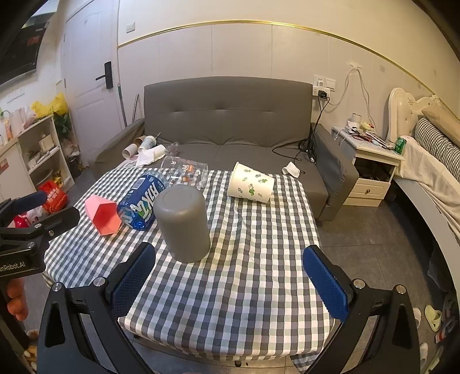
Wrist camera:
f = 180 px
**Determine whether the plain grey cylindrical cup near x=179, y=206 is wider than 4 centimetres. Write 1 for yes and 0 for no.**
1

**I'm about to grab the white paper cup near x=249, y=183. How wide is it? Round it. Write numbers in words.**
Six centimetres

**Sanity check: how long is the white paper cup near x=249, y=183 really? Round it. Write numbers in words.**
Eight centimetres

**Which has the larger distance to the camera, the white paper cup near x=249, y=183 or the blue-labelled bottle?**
The white paper cup

